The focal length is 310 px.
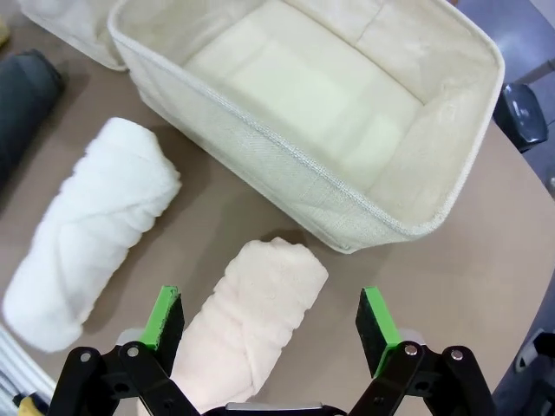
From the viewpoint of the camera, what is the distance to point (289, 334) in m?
0.239

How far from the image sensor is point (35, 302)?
190 millimetres

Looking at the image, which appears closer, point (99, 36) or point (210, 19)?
point (99, 36)

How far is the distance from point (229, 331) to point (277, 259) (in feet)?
0.214

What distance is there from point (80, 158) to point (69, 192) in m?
0.099

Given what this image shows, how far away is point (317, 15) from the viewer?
12.26 inches

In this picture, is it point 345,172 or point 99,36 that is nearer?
point 99,36

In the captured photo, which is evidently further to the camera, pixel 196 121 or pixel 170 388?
pixel 196 121

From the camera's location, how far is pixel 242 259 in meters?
0.233

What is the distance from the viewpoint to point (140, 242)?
28.1cm

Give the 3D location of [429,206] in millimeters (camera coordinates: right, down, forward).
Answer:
(101, -5, 196)

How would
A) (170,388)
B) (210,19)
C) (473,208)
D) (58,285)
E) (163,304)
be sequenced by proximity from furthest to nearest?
1. (473,208)
2. (210,19)
3. (58,285)
4. (163,304)
5. (170,388)

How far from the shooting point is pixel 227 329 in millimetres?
223

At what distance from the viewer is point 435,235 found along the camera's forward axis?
31.5 cm

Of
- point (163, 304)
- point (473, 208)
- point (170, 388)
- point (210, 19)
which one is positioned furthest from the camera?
point (473, 208)

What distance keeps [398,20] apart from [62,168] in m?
0.376

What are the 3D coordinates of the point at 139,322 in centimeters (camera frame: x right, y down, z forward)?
(-13.5, 10.5, 27.3)

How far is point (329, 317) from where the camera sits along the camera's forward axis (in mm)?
295

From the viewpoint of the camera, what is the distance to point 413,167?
0.260 m

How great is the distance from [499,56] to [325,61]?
18.5cm

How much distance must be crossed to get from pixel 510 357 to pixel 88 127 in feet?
1.951

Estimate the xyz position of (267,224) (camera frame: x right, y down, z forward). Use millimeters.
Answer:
(-10, 9, 296)

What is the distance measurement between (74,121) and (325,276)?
11.87 inches
